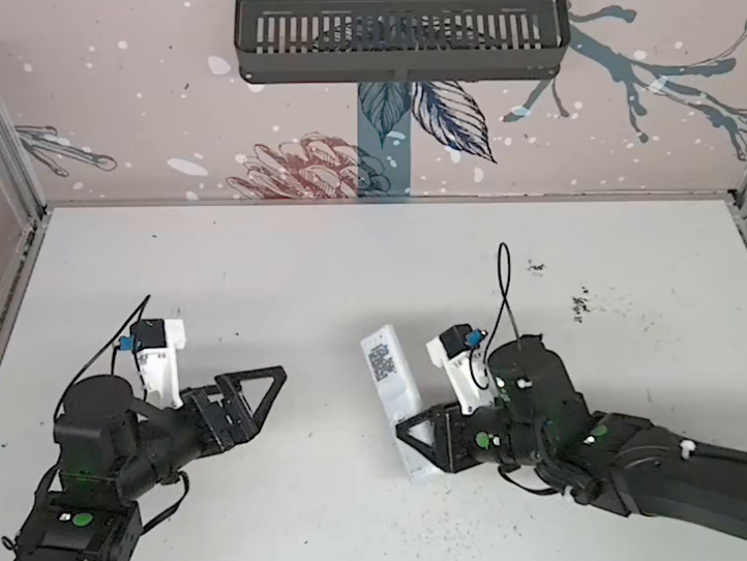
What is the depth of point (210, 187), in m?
1.283
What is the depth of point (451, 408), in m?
0.777
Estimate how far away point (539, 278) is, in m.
1.145
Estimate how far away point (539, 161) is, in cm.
124.4
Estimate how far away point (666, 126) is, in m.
1.181
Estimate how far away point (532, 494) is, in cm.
76.1
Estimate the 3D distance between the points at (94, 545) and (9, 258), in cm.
80.1
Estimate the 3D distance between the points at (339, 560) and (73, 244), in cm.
67.4
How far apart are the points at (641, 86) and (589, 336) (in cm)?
39.3
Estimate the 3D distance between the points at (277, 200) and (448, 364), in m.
0.593
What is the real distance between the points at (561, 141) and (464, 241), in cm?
22.7
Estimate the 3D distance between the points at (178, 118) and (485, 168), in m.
0.506
